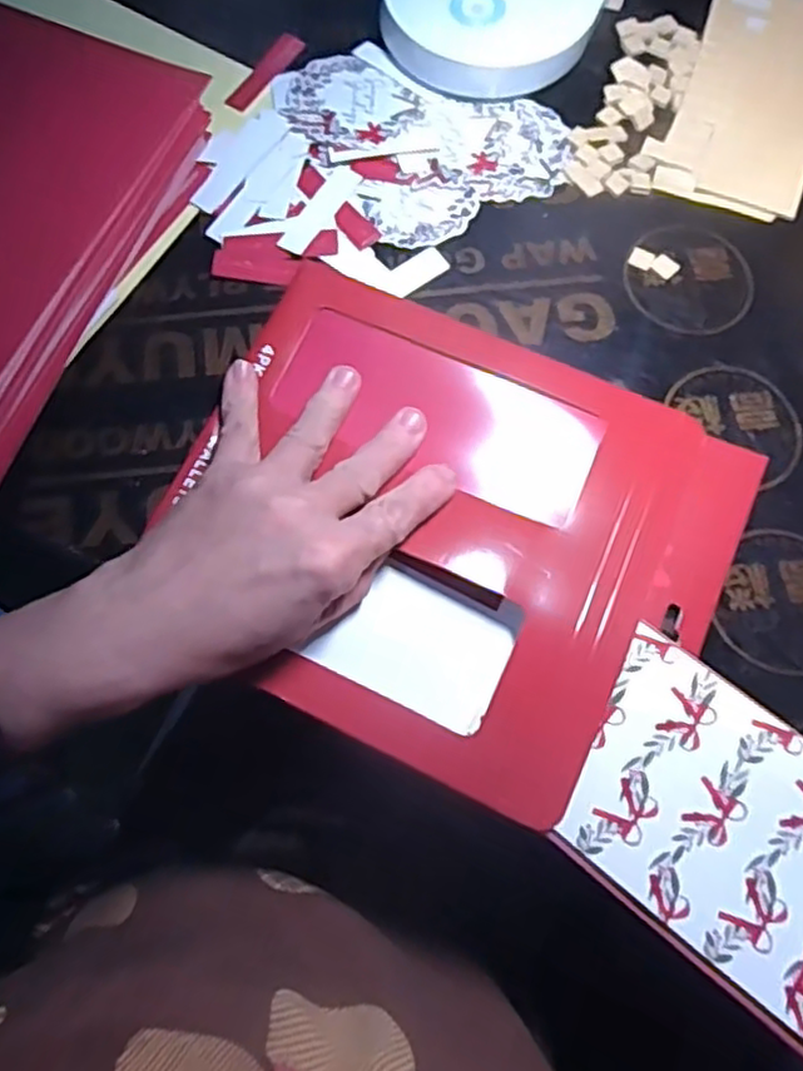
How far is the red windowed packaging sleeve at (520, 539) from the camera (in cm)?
33.3
